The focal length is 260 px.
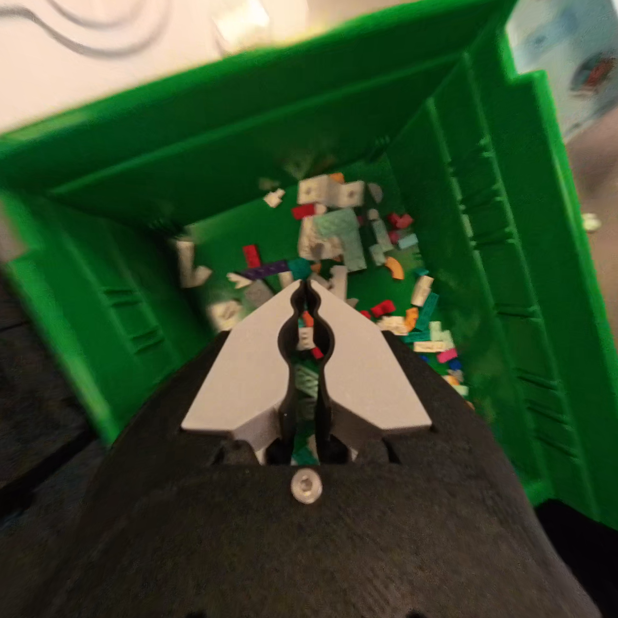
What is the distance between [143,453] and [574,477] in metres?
0.242

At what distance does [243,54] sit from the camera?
8.8cm

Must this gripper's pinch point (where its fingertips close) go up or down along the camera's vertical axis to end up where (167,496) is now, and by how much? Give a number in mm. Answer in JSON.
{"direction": "down", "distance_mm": 50}

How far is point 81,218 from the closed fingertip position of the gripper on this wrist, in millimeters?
113

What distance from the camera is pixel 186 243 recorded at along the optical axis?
17.9cm

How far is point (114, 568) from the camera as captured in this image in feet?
0.132

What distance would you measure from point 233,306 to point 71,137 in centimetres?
11.6

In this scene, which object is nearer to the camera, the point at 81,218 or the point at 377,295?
the point at 81,218

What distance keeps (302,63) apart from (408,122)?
10.0 centimetres

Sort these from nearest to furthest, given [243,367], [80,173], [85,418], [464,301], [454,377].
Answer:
[243,367], [80,173], [464,301], [454,377], [85,418]

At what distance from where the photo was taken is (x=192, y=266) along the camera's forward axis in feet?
0.604

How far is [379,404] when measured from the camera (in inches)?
2.76

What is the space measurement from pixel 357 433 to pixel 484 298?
0.492 feet

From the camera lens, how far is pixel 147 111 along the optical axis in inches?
3.50

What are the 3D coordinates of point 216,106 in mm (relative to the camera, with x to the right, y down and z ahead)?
(-35, -77, 99)

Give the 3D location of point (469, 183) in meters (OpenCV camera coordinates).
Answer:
(0.092, -0.072, 0.149)

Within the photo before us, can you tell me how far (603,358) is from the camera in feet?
0.408

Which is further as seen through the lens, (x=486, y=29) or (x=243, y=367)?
(x=486, y=29)

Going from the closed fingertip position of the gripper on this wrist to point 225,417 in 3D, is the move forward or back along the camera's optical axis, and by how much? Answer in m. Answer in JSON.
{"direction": "back", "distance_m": 0.086}

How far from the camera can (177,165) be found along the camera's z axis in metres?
0.120

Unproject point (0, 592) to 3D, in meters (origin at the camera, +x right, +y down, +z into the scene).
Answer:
(-1.092, 1.003, 0.918)

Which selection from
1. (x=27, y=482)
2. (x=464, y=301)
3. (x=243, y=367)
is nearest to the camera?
(x=243, y=367)

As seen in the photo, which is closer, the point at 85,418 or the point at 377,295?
the point at 377,295

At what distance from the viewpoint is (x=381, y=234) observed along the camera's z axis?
0.649 feet

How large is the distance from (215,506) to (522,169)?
17.3cm

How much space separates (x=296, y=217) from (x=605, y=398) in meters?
0.202

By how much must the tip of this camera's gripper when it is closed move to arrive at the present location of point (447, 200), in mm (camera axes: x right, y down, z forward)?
(88, -54, 13)
